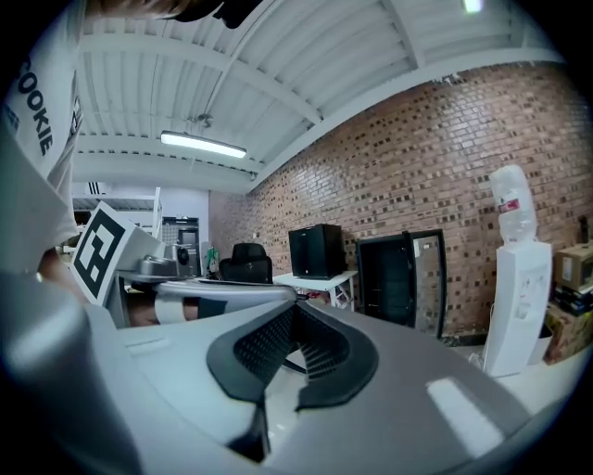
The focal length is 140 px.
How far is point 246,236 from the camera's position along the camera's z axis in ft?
10.01

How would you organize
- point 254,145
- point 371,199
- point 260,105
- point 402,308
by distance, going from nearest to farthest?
point 402,308 < point 371,199 < point 260,105 < point 254,145

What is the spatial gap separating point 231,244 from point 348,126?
3.96 m

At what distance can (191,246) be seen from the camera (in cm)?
524.9

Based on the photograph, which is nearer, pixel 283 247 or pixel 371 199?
pixel 371 199

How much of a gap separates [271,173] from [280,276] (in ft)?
5.88

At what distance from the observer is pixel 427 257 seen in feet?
2.40

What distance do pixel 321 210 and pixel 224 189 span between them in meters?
2.38

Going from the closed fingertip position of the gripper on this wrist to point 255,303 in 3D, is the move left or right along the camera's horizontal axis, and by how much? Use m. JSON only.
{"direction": "left", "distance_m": 0.024}

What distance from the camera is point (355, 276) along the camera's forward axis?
127.6 cm

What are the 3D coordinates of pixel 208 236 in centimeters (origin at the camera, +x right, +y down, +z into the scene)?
(-384.1, 12.3, 537.1)

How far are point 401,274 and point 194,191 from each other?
7044mm

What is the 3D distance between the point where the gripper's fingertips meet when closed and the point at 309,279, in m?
1.13

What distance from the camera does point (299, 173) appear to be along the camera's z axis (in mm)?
1845

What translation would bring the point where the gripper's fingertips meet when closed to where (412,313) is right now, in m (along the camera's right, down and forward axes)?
(0.712, 0.438, 0.540)

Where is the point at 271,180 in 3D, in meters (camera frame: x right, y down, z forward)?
(-0.455, -0.922, 2.334)

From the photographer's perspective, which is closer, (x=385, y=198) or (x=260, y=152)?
(x=385, y=198)

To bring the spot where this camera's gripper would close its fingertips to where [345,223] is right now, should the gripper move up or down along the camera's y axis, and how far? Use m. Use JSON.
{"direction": "up", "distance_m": 0.157}

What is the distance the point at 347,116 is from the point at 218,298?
1.92 meters

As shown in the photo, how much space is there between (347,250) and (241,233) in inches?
107.10

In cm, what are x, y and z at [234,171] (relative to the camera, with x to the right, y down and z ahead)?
(-136.4, -134.1, 273.0)

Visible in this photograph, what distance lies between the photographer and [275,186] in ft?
7.38

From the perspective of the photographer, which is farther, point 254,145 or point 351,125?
point 254,145

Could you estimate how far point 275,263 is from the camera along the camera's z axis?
2.27 m

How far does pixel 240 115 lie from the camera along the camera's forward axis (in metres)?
1.46

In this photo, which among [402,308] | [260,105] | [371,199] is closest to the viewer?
[402,308]

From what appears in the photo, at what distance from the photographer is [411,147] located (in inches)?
34.80
